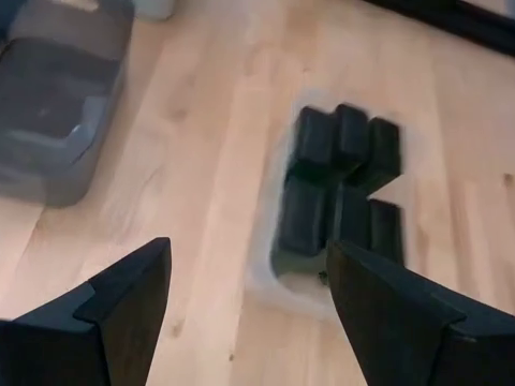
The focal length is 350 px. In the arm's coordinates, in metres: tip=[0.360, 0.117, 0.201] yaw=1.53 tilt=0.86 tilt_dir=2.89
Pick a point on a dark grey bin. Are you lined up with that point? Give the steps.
Dark grey bin: pixel (33, 107)
Where the gripper would land if lowered straight down: (174, 333)
Offset right in the image ≈ -0.149 m
Offset up in the image ≈ 0.198 m
Image right, in the arm's axes = (cos(yaw), sin(yaw)) = (cos(1.53), sin(1.53)) = (0.041, 0.999)
Image up, in the arm's axes = (-sin(yaw), cos(yaw)) = (-0.999, 0.041)
Move = offset right · image right + offset up · image up = -0.149 · (0.041, 0.999) + 0.198 · (-0.999, 0.041) = (-0.204, -0.141) m
Target = tip + move = (0.360, 0.117) + (-0.204, -0.141) = (0.156, -0.024) m
Length of the move = √((-0.204)² + (-0.141)²) = 0.248 m
Lined up (within 0.02 m)? 0.248 ≥ 0.02, so no
